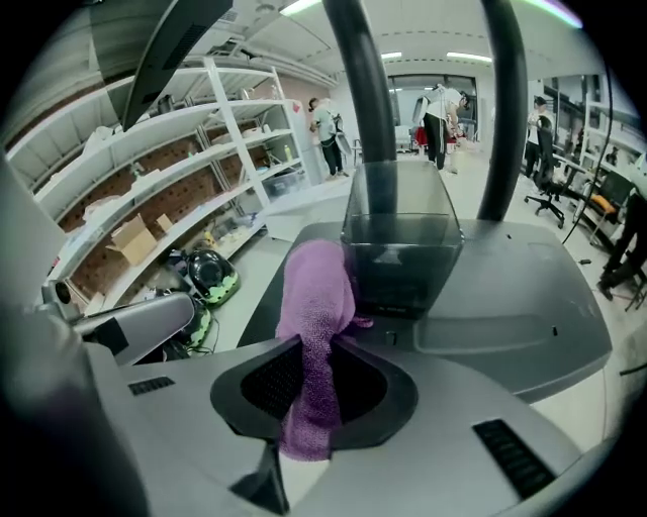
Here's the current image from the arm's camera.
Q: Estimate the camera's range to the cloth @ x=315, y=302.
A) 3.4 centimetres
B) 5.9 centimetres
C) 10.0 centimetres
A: C)
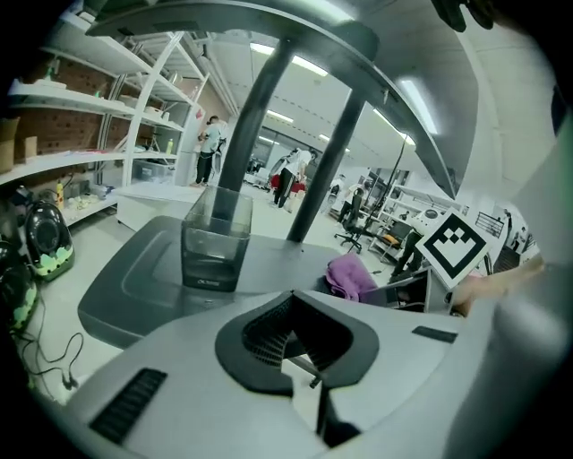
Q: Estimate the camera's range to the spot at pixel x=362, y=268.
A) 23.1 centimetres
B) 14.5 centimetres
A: A)
